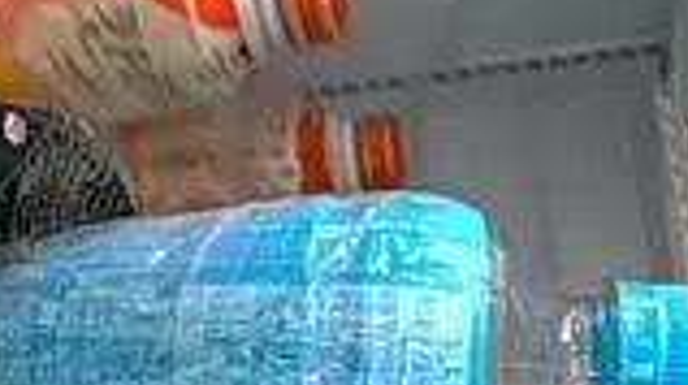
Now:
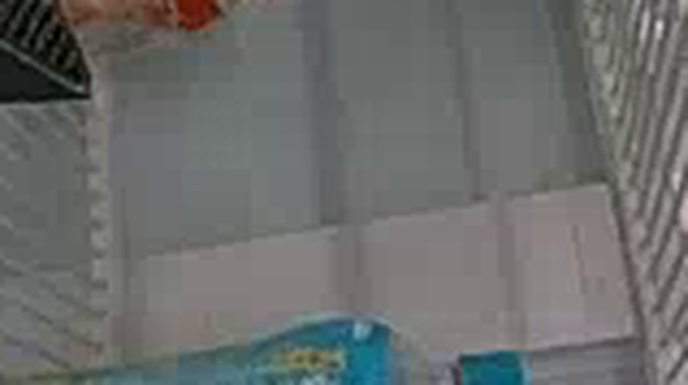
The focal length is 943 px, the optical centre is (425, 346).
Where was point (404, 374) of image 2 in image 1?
out of view
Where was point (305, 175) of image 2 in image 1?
hidden
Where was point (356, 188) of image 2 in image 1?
hidden
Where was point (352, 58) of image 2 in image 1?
hidden
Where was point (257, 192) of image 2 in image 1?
hidden
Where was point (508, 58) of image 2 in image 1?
[597, 232]
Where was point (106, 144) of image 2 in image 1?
hidden
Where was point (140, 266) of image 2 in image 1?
out of view
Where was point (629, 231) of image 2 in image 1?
out of view
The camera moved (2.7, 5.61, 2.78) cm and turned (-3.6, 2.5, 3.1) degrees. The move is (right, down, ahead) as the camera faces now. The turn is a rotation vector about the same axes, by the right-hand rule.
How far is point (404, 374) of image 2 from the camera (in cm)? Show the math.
Same point in image 1: out of view, so can't triangulate
Depth by eye: about 33.5 cm
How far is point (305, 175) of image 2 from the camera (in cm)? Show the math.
Same point in image 1: hidden, so can't triangulate
Depth by eye: about 53.4 cm
